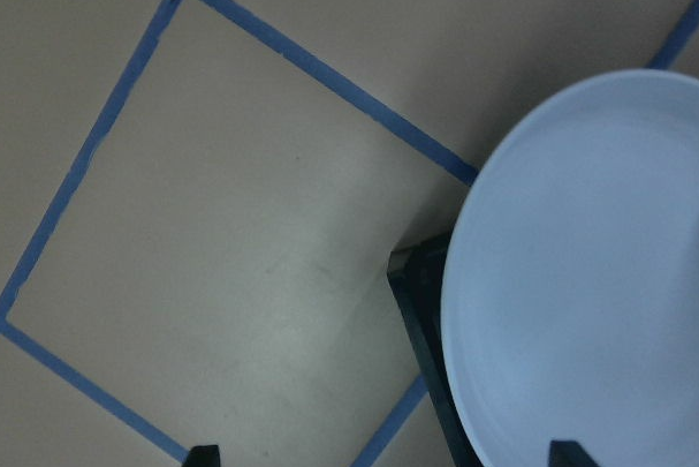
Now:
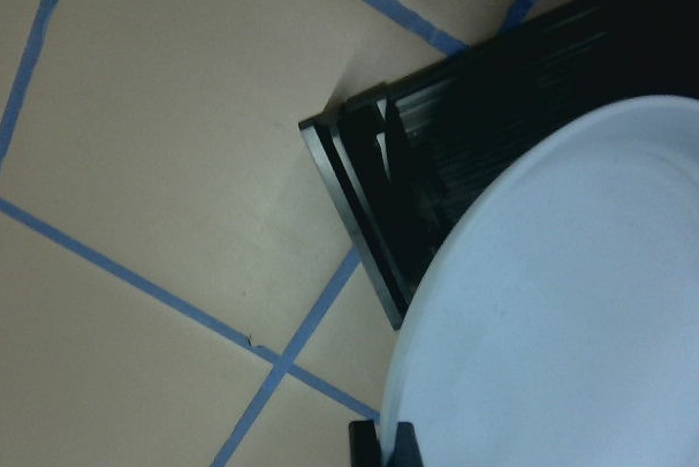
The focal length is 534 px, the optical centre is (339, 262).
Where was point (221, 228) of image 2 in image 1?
[249, 377]
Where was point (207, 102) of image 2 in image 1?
[251, 242]
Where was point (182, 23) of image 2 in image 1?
[235, 163]
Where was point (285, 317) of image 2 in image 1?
out of view
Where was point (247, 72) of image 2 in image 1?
[296, 215]
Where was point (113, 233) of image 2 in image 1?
[128, 373]
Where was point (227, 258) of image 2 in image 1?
[252, 411]
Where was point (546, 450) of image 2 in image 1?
out of view
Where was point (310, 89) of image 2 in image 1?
[361, 237]
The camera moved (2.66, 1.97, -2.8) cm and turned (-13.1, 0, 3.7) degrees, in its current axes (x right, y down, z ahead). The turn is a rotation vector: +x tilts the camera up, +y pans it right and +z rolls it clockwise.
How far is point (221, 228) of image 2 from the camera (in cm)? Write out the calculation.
In image 1: (249, 377)
Lens distortion: small
Without the rotation = (249, 377) rotated by (13.1, 0, -3.7) degrees = (255, 259)
Parallax in x = 255 − 221 = 34 px
Pixels from centre = 255 − 339 = -84 px
Depth = (focal length × move right − pixels from centre × move ahead) ÷ parallax = (534 × 2.66 − (-84) × (-2.8)) ÷ 34 = (1420.44 − 235.2) ÷ 34 = 1185.24 ÷ 34 = 34.9 cm
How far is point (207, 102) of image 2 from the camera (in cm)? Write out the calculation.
In image 1: (251, 242)
Lens distortion: small
Without the rotation = (251, 242) rotated by (13.1, 0, -3.7) degrees = (243, 123)
Parallax in x = 243 − 207 = 36 px
Pixels from centre = 243 − 339 = -96 px
Depth = (focal length × move right − pixels from centre × move ahead) ÷ parallax = (534 × 2.66 − (-96) × (-2.8)) ÷ 36 = (1420.44 − 268.8) ÷ 36 = 1151.64 ÷ 36 = 32.0 cm
